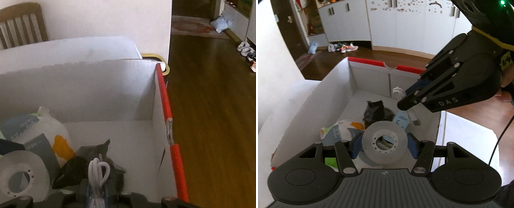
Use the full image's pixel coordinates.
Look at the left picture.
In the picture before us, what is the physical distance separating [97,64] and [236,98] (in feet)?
4.564

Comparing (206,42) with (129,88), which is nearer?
(129,88)

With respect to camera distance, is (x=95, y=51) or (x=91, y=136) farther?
(x=95, y=51)

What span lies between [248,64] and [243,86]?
1.319 ft

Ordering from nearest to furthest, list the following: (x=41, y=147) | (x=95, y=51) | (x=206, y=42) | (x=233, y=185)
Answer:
(x=41, y=147) < (x=95, y=51) < (x=233, y=185) < (x=206, y=42)

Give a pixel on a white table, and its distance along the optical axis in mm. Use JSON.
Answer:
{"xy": [75, 47], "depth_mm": 479}

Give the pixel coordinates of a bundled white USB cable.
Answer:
(97, 176)

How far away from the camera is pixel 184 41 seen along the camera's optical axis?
189.8 cm

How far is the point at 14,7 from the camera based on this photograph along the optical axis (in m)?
0.845

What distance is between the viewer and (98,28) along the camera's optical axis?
109.2 centimetres

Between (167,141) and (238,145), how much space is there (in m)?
1.095

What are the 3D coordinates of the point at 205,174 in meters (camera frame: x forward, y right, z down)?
(0.937, 0.406, 0.339)

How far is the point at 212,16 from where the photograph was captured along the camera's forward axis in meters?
2.219

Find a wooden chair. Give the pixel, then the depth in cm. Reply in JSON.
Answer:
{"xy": [13, 26], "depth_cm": 93.8}

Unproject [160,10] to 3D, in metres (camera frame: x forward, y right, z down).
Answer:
(1.041, 0.190, -0.530)

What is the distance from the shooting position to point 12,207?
6.6 centimetres

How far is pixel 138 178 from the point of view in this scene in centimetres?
24.2

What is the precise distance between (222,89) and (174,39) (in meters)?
0.773

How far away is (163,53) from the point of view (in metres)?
1.255

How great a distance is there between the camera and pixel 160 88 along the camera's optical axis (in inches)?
8.56

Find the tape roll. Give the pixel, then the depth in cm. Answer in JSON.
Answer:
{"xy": [18, 176], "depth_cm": 17.3}
